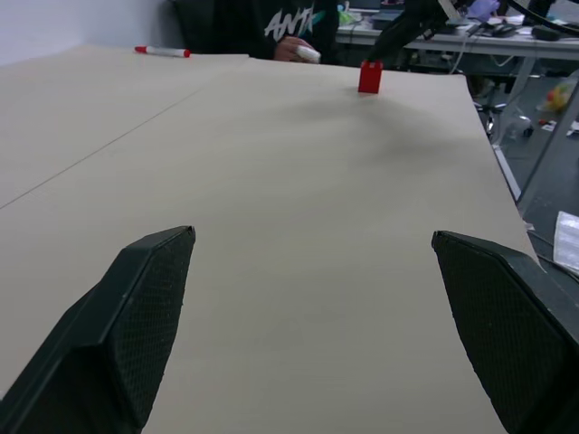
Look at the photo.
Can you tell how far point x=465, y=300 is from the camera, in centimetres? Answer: Roughly 8.4 centimeters
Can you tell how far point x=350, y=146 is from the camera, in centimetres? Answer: Roughly 39.5 centimeters
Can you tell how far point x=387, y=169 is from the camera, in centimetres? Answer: Roughly 34.9 centimeters
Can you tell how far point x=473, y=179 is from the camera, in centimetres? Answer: Roughly 33.8 centimeters
